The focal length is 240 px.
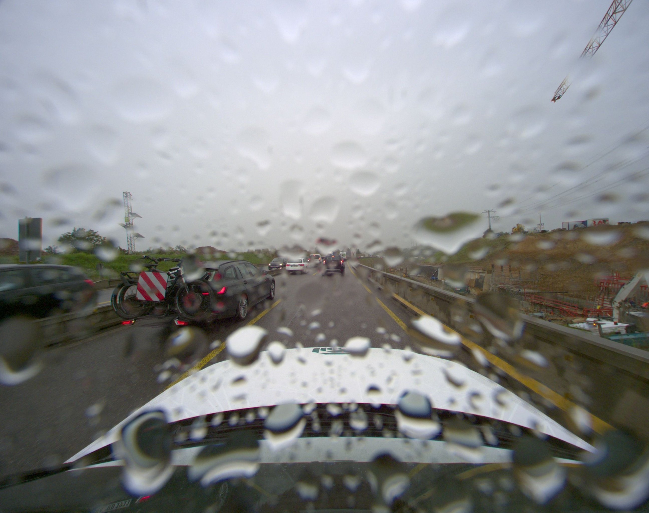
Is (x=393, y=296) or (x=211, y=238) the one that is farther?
(x=393, y=296)

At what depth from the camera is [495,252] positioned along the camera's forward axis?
74561 mm

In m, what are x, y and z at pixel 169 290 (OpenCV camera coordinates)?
(-2.71, 0.59, 4.13)

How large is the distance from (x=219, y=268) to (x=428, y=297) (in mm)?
4550

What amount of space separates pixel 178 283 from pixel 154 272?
42 cm

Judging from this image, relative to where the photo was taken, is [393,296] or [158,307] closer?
[158,307]

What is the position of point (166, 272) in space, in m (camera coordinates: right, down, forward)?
(-2.75, 0.29, 4.10)

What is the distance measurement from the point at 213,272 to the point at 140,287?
43.3 inches

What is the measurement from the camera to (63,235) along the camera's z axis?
352 cm

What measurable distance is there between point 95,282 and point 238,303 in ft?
7.14

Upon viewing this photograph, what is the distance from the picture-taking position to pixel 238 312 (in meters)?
4.90

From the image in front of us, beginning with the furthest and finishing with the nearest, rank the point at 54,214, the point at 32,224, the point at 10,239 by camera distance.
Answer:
the point at 10,239
the point at 32,224
the point at 54,214

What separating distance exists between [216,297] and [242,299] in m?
0.58

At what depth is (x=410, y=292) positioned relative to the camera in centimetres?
677

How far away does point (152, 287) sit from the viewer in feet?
13.1

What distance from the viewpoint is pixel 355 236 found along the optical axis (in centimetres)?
6418

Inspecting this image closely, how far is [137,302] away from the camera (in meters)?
3.94

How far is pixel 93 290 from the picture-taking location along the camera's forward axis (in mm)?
3728

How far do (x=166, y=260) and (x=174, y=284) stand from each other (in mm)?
426

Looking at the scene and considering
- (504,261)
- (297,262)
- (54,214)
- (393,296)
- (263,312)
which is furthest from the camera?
(504,261)

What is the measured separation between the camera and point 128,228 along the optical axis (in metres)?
37.8

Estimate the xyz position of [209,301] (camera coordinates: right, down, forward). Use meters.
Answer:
(-2.16, 0.83, 4.40)

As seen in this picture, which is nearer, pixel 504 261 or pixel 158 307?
pixel 158 307
